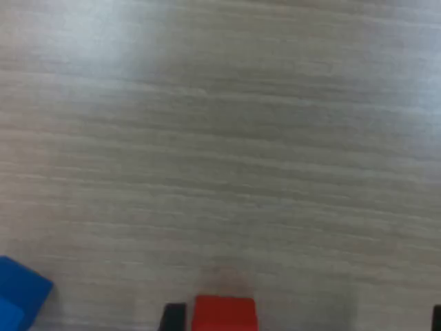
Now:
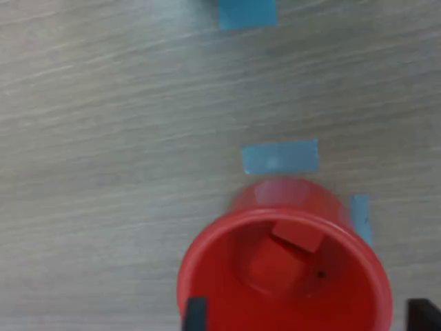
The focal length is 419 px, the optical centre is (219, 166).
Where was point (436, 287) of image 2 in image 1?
out of view
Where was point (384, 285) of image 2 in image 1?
out of view
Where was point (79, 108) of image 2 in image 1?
out of view
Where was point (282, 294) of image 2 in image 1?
out of view
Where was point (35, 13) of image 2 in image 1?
out of view
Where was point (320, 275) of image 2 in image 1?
out of view
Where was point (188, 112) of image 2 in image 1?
out of view
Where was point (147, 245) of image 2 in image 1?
out of view
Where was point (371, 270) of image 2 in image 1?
out of view
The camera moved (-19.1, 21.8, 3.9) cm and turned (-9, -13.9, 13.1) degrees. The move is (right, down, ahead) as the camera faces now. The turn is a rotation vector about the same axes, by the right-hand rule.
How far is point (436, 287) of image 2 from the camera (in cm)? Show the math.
In image 1: out of view, so can't triangulate
Depth ≈ 25.0 cm
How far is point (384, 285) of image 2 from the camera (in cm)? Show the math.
In image 1: out of view, so can't triangulate
Depth ≈ 17.6 cm
